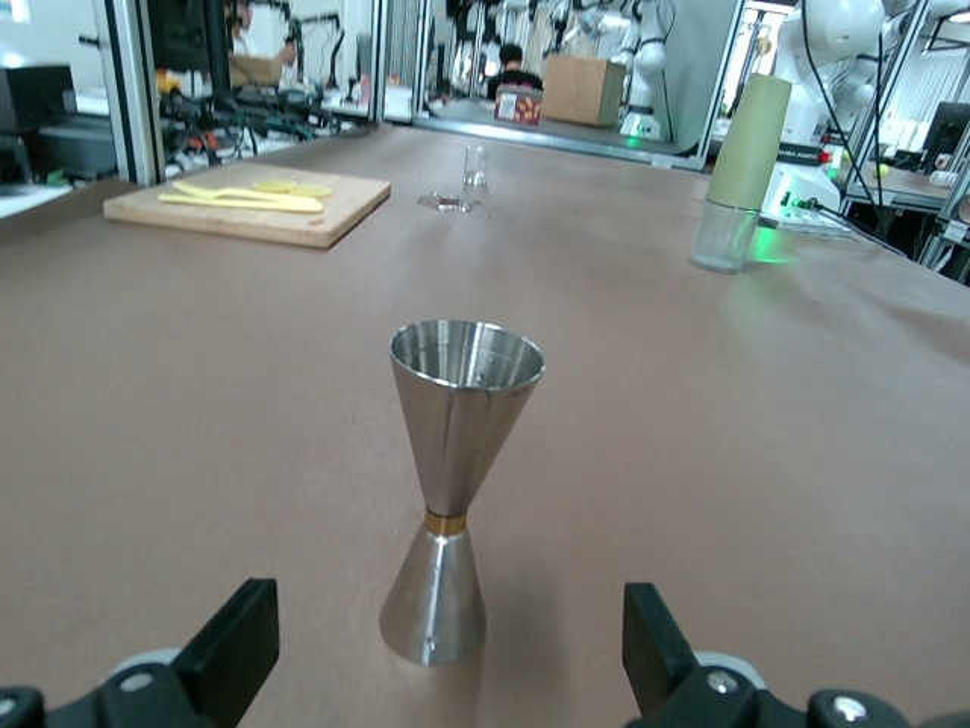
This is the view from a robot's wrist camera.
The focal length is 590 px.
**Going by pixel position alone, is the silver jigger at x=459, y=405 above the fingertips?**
yes

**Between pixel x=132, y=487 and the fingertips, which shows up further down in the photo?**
the fingertips

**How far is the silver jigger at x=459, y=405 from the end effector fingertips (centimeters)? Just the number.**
5.3

